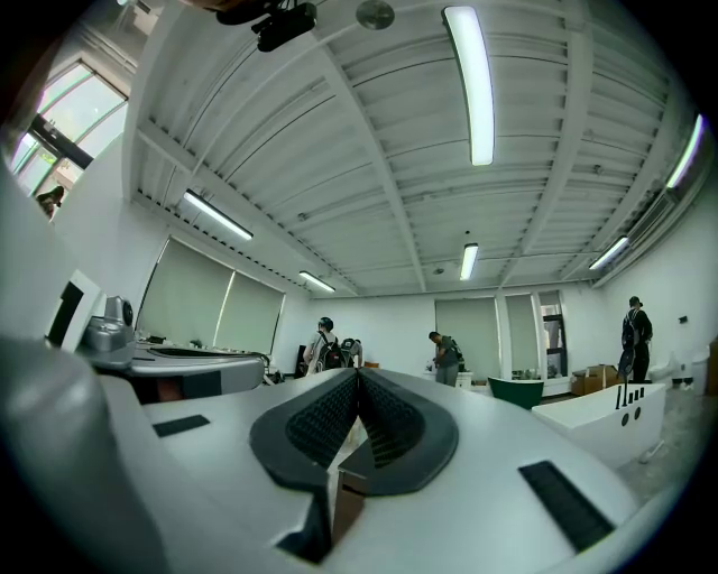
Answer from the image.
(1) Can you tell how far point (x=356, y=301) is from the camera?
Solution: 510.4 centimeters
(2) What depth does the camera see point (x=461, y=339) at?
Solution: 366.5 centimeters
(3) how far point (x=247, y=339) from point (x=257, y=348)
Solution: 40.4 centimeters
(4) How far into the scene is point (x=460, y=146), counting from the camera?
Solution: 115.4 centimeters
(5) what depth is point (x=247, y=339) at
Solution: 386.8 centimeters
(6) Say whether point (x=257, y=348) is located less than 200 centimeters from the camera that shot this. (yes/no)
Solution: no
